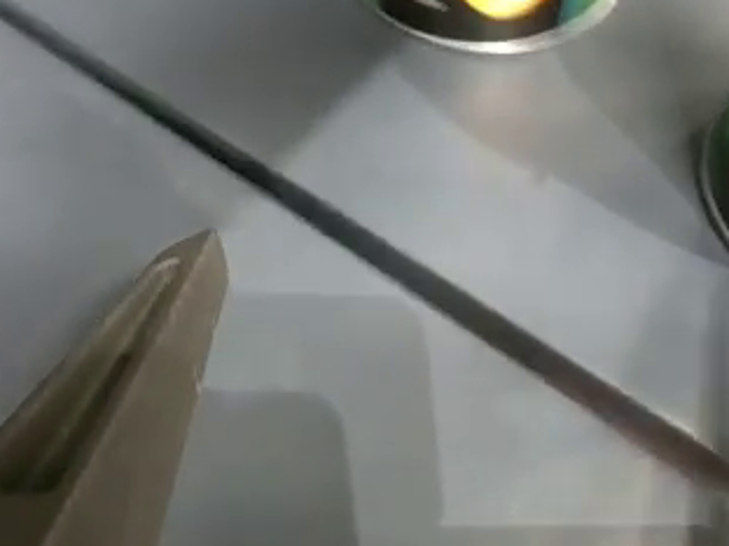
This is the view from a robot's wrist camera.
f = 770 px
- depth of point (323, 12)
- Roughly 18.9 cm.
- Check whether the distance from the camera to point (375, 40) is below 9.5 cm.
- No.
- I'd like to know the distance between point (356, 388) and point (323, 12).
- Roughly 9.7 cm.
